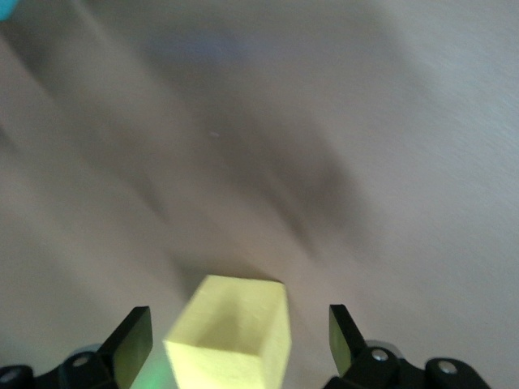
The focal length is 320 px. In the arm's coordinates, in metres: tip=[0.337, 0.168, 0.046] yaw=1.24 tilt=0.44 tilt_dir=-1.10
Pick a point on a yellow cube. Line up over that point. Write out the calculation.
Yellow cube: pixel (235, 340)
Where the gripper would land: (267, 255)
Offset right in the image: about -0.002 m
Offset up in the image: about -0.019 m
Image right, in the arm's axes = (cos(yaw), sin(yaw)) = (cos(1.24), sin(1.24)) = (0.325, 0.946)
Image up, in the arm's axes = (-sin(yaw), cos(yaw)) = (-0.946, 0.325)
Move = offset right * image right + offset up * image up = -0.002 * (0.325, 0.946) + (-0.019) * (-0.946, 0.325) = (0.017, -0.008) m
Goal = tip + move = (0.337, 0.168) + (0.017, -0.008) = (0.354, 0.160) m
Distance to move = sqrt(0.017^2 + (-0.008)^2) = 0.019 m
Lined up before moving (within 0.02 m)? 0.019 < 0.02, so yes
